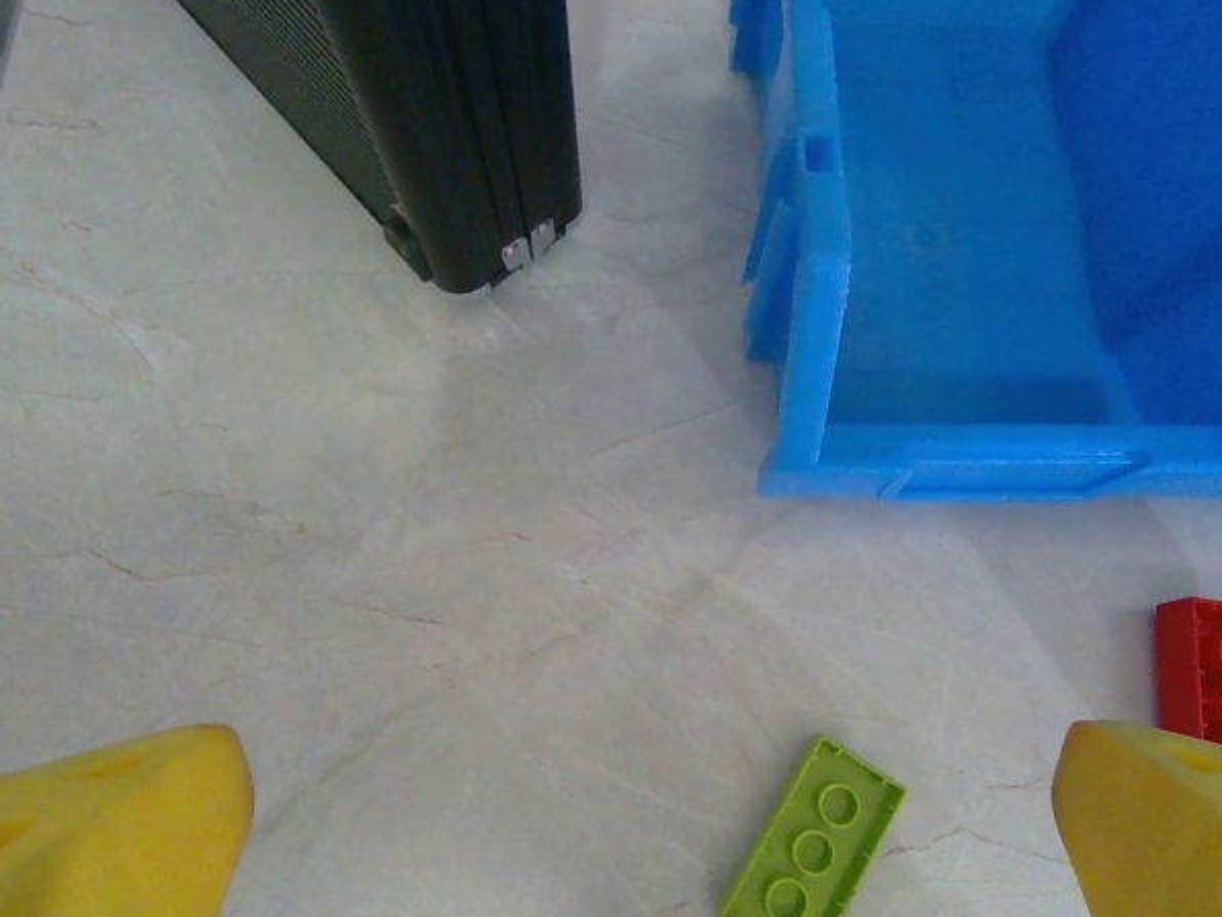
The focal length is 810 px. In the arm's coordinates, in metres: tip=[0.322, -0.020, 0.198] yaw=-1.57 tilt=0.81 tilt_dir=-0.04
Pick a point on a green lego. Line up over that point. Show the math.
Green lego: at (790, 897)
Where the gripper would land: (626, 766)
Error right in the image ≈ 0.050 m
Error up in the image ≈ -0.039 m
Image right, in the arm's axes = (cos(yaw), sin(yaw)) = (cos(-1.57), sin(-1.57)) = (0.001, -1.000)
Image up, in the arm's axes = (-sin(yaw), cos(yaw)) = (1.000, 0.001)
Move = error right × image right + error up × image up = 0.050 × (0.001, -1.000) + (-0.039) × (1.000, 0.001) = (-0.039, -0.050) m
Target = tip + move = (0.322, -0.020) + (-0.039, -0.050) = (0.283, -0.070) m
Length of the move = √((-0.039)² + (-0.050)²) = 0.063 m
Lined up before moving (within 0.02 m)? 0.063 ≥ 0.02, so no
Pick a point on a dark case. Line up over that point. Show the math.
Dark case: at (421, 81)
Where the gripper would land: (626, 766)
Error right in the image ≈ -0.053 m
Error up in the image ≈ 0.159 m
Image right, in the arm's axes = (cos(yaw), sin(yaw)) = (cos(-1.57), sin(-1.57)) = (0.001, -1.000)
Image up, in the arm's axes = (-sin(yaw), cos(yaw)) = (1.000, 0.001)
Move = error right × image right + error up × image up = -0.053 × (0.001, -1.000) + 0.159 × (1.000, 0.001) = (0.159, 0.053) m
Target = tip + move = (0.322, -0.020) + (0.159, 0.053) = (0.481, 0.033) m
Length of the move = √(0.159² + 0.053²) = 0.168 m
Lined up before moving (within 0.02 m)? 0.168 ≥ 0.02, so no
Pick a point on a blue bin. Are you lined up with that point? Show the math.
Blue bin: at (1032, 257)
Where the gripper would land: (626, 766)
Error right in the image ≈ 0.162 m
Error up in the image ≈ 0.189 m
Image right, in the arm's axes = (cos(yaw), sin(yaw)) = (cos(-1.57), sin(-1.57)) = (0.001, -1.000)
Image up, in the arm's axes = (-sin(yaw), cos(yaw)) = (1.000, 0.001)
Move = error right × image right + error up × image up = 0.162 × (0.001, -1.000) + 0.189 × (1.000, 0.001) = (0.189, -0.162) m
Target = tip + move = (0.322, -0.020) + (0.189, -0.162) = (0.511, -0.182) m
Length of the move = √(0.189² + (-0.162)²) = 0.249 m
Lined up (within 0.02 m)? 0.249 ≥ 0.02, so no
